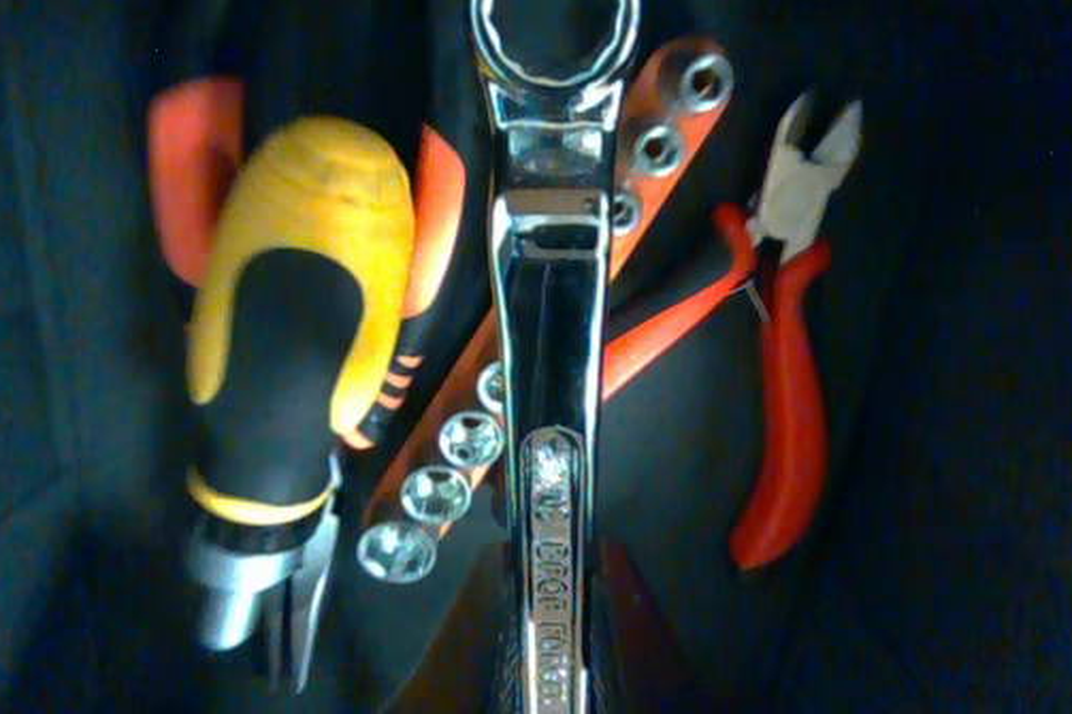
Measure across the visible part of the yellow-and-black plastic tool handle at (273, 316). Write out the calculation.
True size ≈ 2.9 cm
Endpoints: (200, 295), (392, 352)
Size in pixels = √((392 - 200)² + (352 - 295)²) = 200 px
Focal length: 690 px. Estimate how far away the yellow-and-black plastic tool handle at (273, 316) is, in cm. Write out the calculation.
Depth = focal length × true size / size in pixels = 690 × 2.9 / 200 = 10.0 cm
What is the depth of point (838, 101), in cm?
12.7
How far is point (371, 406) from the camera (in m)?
0.123
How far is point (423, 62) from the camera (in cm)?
11.4
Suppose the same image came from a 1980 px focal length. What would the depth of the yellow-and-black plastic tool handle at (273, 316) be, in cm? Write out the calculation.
Depth = focal length × true size / size in pixels = 1980 × 2.9 / 200 = 28.7 cm
